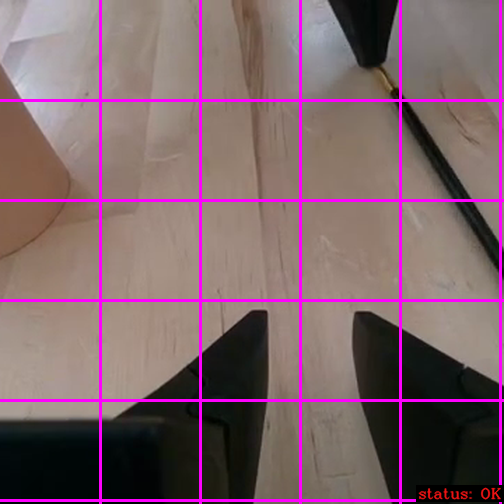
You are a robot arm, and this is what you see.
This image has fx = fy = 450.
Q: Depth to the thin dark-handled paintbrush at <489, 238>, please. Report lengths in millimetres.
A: Approximately 138mm
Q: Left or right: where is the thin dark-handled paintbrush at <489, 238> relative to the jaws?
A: Right
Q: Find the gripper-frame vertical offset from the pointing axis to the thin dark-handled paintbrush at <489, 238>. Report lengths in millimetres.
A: Up: 13mm
